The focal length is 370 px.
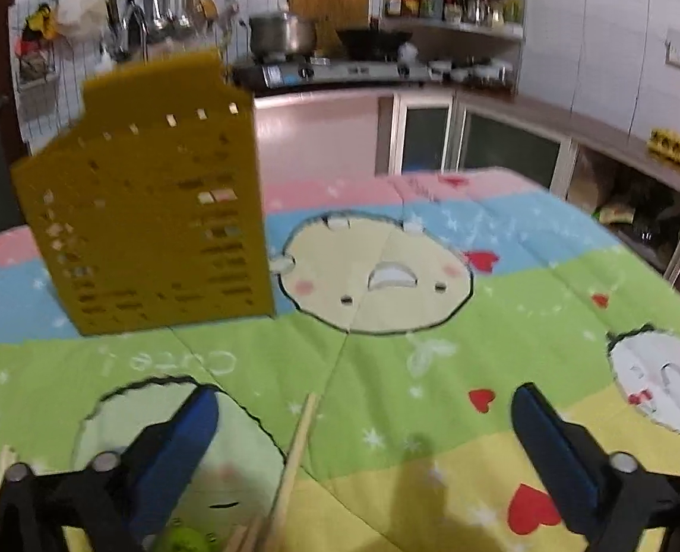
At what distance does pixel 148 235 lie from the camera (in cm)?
18.6

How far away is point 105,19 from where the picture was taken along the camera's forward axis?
0.88m

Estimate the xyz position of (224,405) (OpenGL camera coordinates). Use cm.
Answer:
(-6.0, -6.7, -17.5)

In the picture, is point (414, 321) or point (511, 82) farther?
point (511, 82)

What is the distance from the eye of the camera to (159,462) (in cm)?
7.0

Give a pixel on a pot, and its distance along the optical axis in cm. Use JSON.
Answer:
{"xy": [282, 36], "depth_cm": 104.1}

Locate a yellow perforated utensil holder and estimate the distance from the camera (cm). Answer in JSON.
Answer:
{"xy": [147, 221], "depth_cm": 18.2}

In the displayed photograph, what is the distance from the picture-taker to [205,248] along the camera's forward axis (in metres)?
0.20

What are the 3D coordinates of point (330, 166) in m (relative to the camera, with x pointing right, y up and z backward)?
(-0.037, 0.398, -1.292)

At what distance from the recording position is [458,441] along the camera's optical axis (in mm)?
151

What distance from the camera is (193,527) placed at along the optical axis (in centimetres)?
12.0

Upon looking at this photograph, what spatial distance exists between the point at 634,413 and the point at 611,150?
1.11 meters

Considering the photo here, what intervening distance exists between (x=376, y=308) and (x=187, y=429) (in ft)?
0.52

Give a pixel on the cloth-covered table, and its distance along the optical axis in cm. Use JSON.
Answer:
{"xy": [480, 305], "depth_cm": 22.4}

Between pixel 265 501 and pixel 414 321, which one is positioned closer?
pixel 265 501

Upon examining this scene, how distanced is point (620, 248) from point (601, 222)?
3.229 ft

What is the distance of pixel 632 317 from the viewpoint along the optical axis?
19.9 centimetres

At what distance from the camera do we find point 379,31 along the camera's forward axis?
116.4 cm

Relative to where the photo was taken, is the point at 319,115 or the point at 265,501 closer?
the point at 265,501

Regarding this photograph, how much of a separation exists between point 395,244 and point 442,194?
11.4 cm
